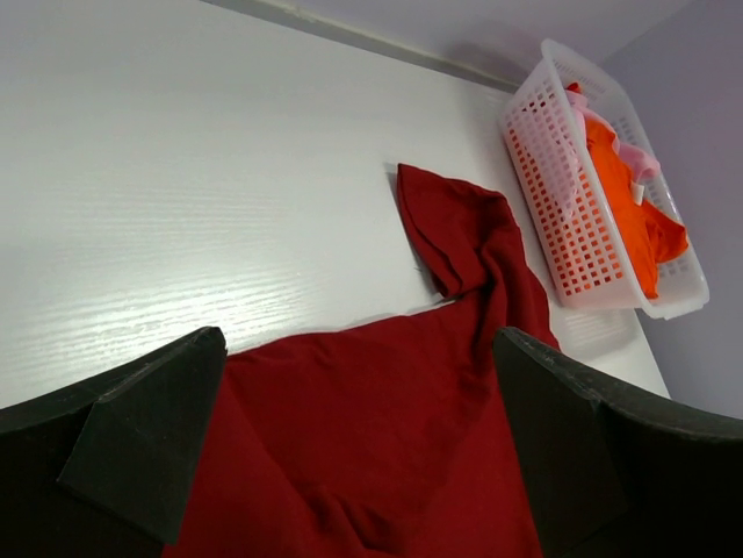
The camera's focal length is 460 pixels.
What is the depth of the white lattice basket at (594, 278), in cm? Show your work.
True span ≈ 30.4 cm
Edges: (541, 61), (640, 307)
Span in the image = √((640 - 541)² + (307 - 61)²) = 265 px
Distance from the camera = focal length · true span / span in the image = 460 · 30.4 / 265 = 52.8 cm
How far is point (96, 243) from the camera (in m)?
0.25
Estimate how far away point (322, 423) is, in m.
0.29
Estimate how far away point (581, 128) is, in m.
0.52
